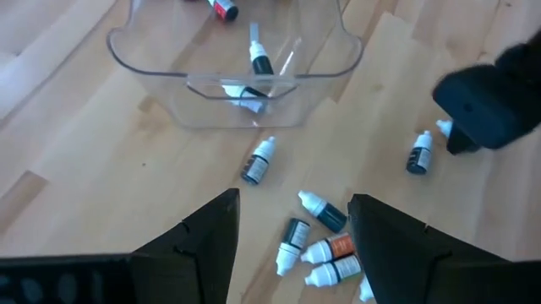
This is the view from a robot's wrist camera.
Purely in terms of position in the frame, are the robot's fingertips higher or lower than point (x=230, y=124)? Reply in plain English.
The robot's fingertips are lower in the frame.
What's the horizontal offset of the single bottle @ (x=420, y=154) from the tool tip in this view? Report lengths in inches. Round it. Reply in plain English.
The lateral offset of the single bottle @ (x=420, y=154) from the gripper fingertips is 6 inches right.
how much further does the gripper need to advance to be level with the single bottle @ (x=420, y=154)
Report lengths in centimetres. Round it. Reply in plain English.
The single bottle @ (x=420, y=154) lies ahead of the gripper tips, along the gripper axis, by 17 centimetres.
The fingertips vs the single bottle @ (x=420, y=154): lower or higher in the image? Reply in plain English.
In the image, the fingertips appear lower than the single bottle @ (x=420, y=154).
